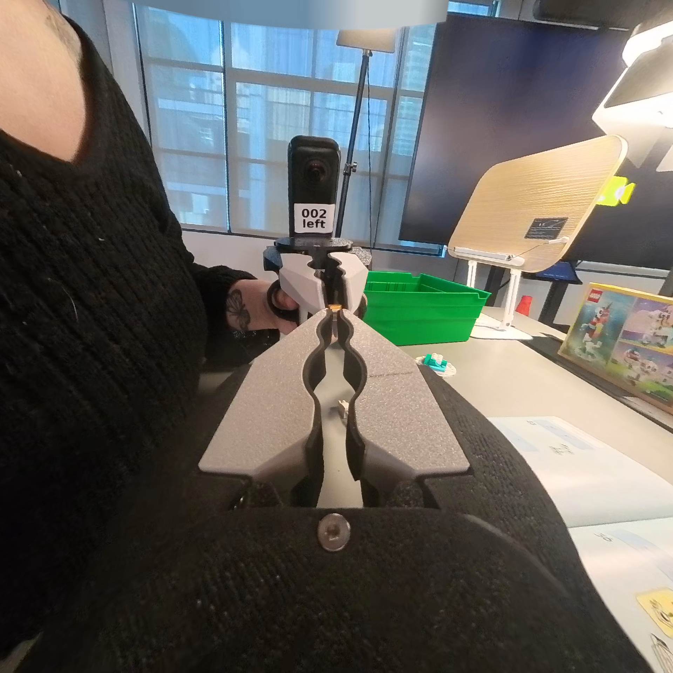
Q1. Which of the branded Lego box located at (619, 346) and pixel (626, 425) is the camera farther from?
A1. The branded Lego box located at (619, 346), I'd say.

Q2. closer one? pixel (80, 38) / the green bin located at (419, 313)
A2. I'd say pixel (80, 38).

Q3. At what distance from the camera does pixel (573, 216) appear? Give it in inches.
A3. Close to 19.0 inches.

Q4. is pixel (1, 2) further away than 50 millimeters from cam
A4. yes

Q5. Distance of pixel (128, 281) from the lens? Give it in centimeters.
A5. About 15.1 centimeters from the camera.

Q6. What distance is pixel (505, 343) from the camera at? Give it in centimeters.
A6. That's 58.7 centimeters.

